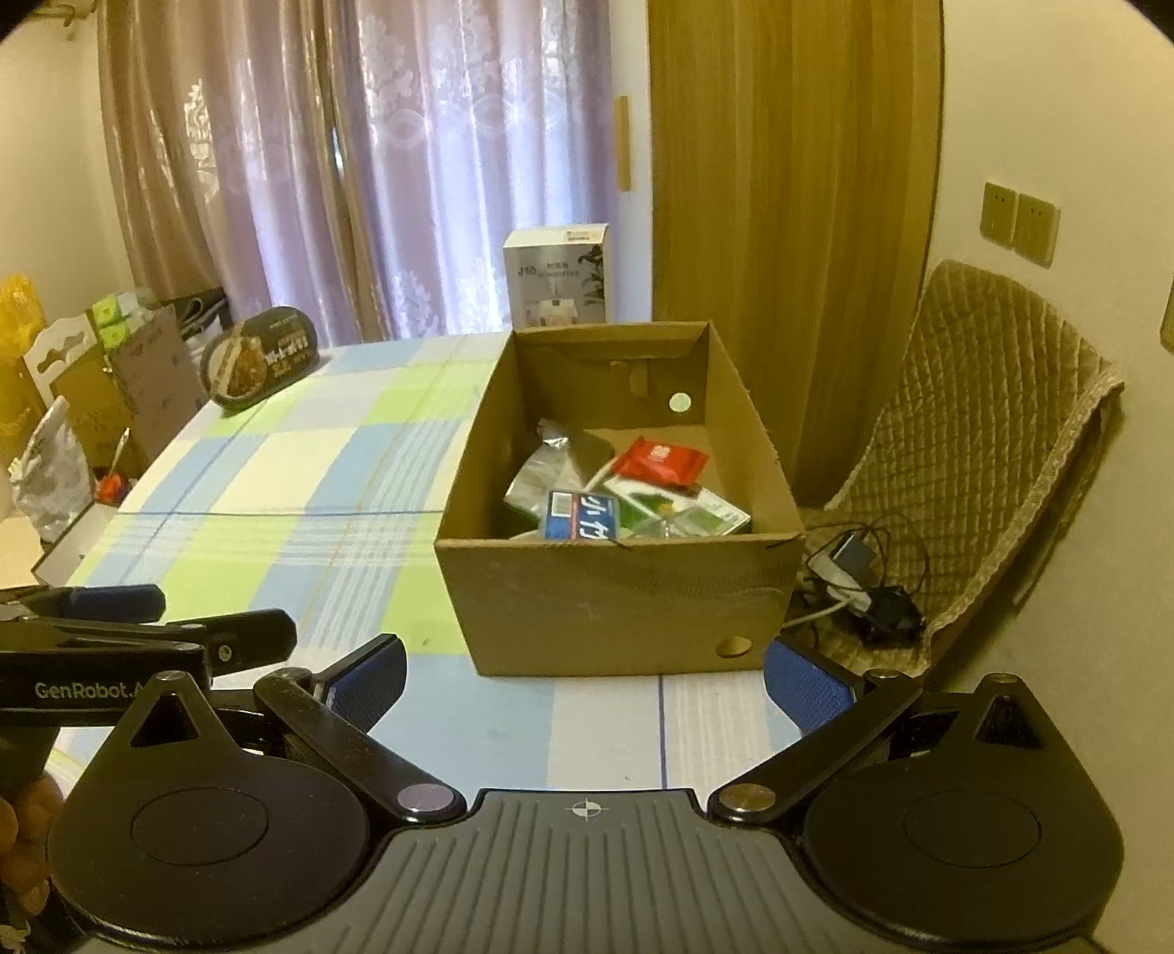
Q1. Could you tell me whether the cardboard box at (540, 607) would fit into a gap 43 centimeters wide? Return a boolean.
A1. True

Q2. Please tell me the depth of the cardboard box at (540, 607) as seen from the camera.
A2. 32.9 centimeters or so.

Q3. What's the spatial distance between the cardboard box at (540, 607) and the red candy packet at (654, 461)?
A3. approx 17.2 centimeters

